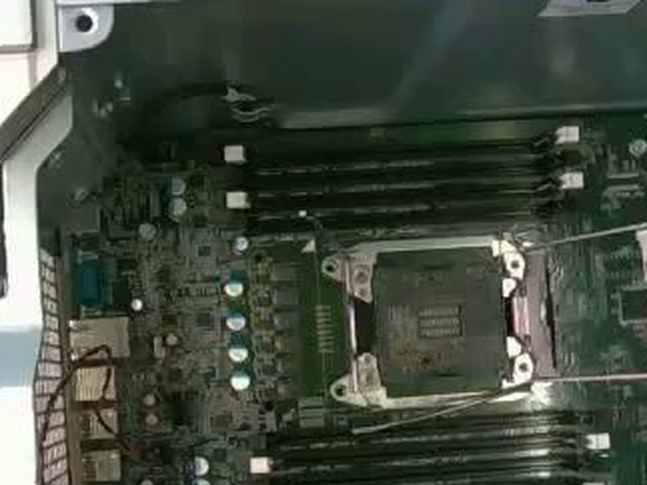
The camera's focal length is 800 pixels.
Report the depth value at the surface at (329, 429). Roughly is fine. Answer: 350 millimetres
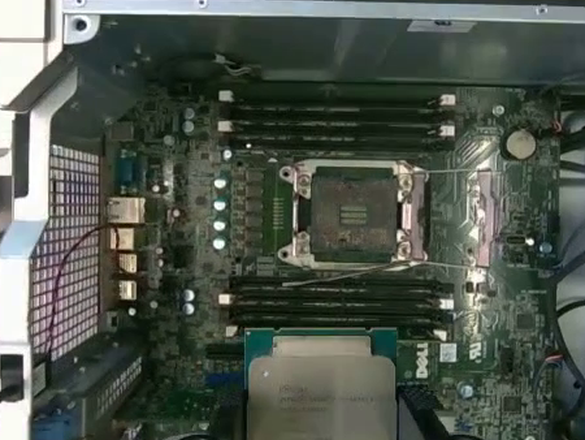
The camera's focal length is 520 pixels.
Report the depth value at the motherboard socket at (347, 212). Roughly is fine. Answer: 356 millimetres
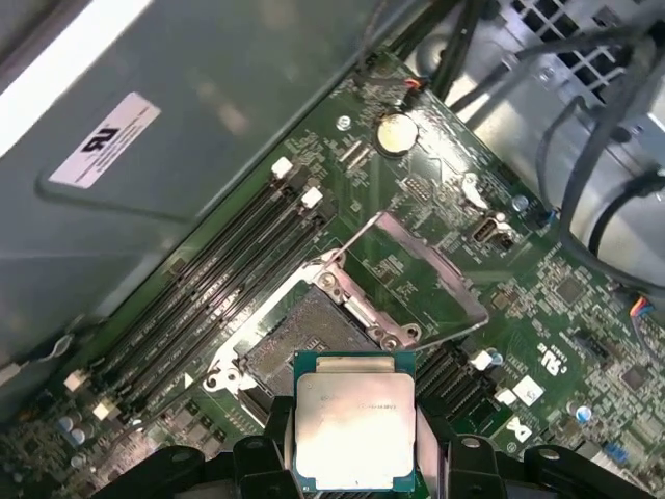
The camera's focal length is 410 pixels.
Report the depth value at the flat silvery-grey square cpu at (355, 426). Roughly is fine. Answer: 147 millimetres
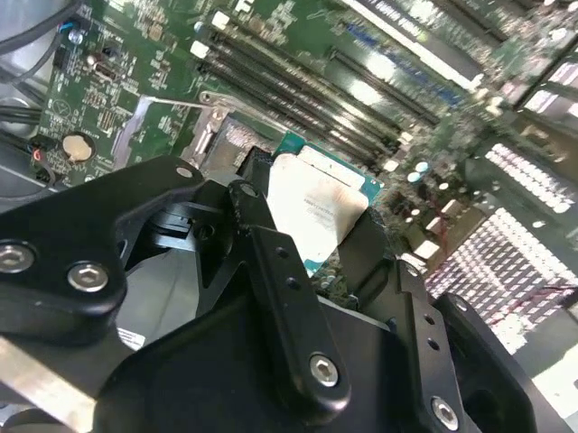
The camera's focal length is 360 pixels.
Report the depth value at the surface at (146, 189). Roughly is fine. Answer: 93 millimetres
